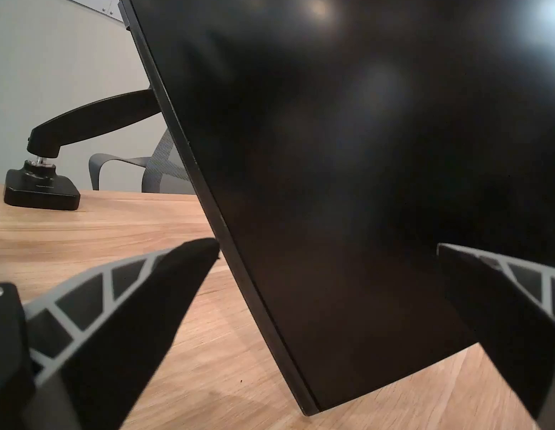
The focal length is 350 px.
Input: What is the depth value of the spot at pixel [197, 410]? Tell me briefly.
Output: 233 millimetres or so.
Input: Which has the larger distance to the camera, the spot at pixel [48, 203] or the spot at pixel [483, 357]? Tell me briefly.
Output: Farther: the spot at pixel [48, 203]
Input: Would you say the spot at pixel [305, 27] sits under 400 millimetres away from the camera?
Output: Yes
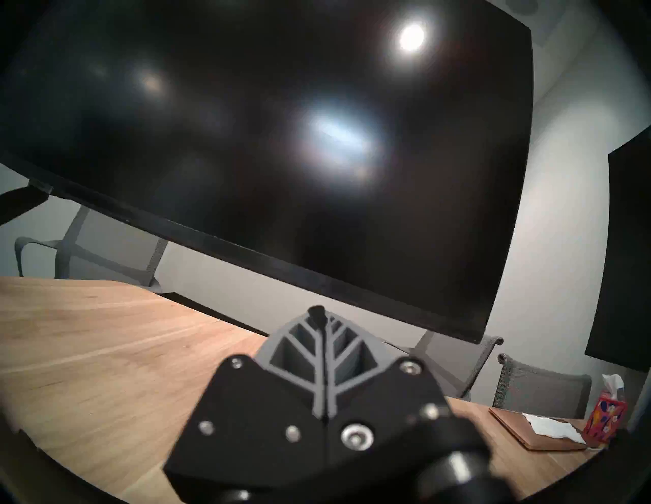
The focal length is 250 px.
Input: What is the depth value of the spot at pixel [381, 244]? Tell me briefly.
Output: 178 millimetres or so.
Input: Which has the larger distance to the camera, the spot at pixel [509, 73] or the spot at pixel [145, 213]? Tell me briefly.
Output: Farther: the spot at pixel [509, 73]
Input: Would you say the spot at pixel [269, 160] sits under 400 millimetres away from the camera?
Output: Yes
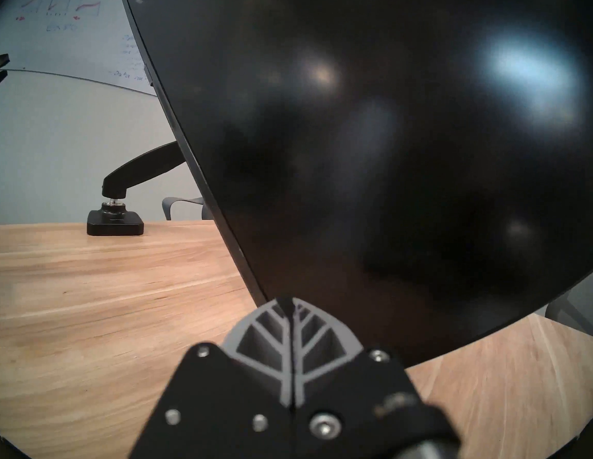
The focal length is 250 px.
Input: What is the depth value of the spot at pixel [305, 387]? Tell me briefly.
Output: 64 millimetres or so.
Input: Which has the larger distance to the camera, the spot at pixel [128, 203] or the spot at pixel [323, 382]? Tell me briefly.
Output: Farther: the spot at pixel [128, 203]
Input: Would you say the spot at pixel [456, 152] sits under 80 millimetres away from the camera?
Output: No
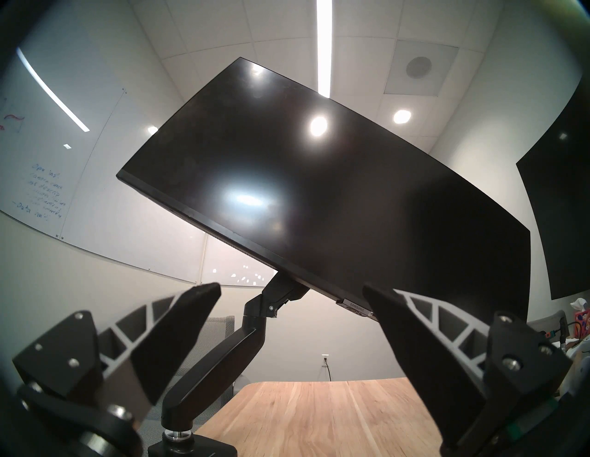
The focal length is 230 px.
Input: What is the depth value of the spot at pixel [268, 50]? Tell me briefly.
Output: 1836 millimetres or so.
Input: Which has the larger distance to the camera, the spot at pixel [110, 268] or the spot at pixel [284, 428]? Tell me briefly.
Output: Farther: the spot at pixel [110, 268]
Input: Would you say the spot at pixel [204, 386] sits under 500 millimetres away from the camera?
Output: Yes
